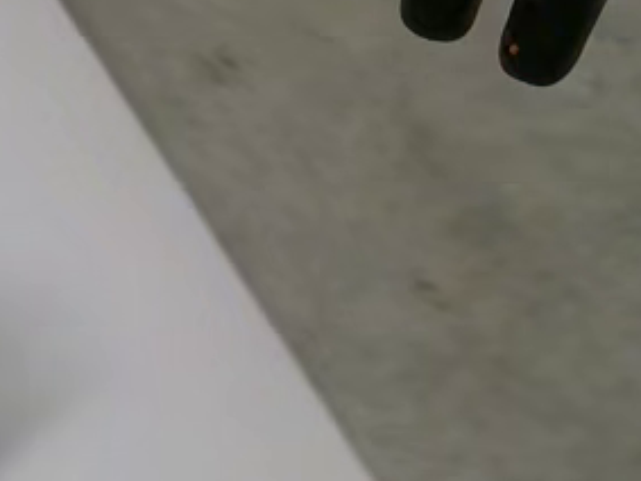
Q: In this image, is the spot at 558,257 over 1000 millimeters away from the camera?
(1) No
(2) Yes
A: 1
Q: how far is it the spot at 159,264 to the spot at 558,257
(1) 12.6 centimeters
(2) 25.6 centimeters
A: 2
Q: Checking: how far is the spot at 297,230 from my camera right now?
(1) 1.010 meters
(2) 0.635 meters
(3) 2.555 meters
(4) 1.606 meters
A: 2
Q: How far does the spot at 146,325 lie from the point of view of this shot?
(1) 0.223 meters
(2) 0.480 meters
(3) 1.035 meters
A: 2
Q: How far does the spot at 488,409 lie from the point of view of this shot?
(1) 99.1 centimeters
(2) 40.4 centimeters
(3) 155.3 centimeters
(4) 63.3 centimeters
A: 4
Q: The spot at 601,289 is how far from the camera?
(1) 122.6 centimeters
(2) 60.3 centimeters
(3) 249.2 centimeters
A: 2
